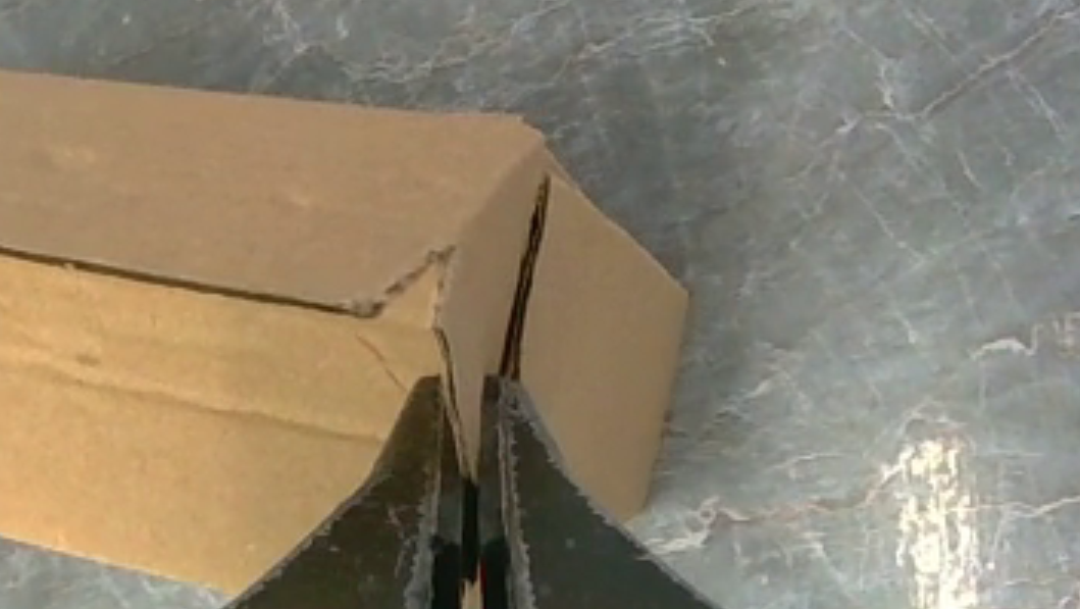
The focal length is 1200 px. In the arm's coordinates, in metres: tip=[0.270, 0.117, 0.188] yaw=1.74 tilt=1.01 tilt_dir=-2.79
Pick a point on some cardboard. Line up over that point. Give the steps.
Cardboard: pixel (81, 316)
Going straight down, the gripper lands at: (608, 401)
Gap right in the image ≈ -0.053 m
Gap up in the image ≈ 0.012 m
Image right, in the arm's axes = (cos(yaw), sin(yaw)) = (cos(1.74), sin(1.74)) = (-0.168, 0.986)
Image up, in the arm's axes = (-sin(yaw), cos(yaw)) = (-0.986, -0.168)
Move = gap right · image right + gap up · image up = -0.053 · (-0.168, 0.986) + 0.012 · (-0.986, -0.168) = (-0.003, -0.054) m
Target = tip + move = (0.270, 0.117) + (-0.003, -0.054) = (0.267, 0.063) m
Distance to move = √((-0.003)² + (-0.054)²) = 0.054 m
Lined up before moving (within 0.02 m)? 0.054 ≥ 0.02, so no
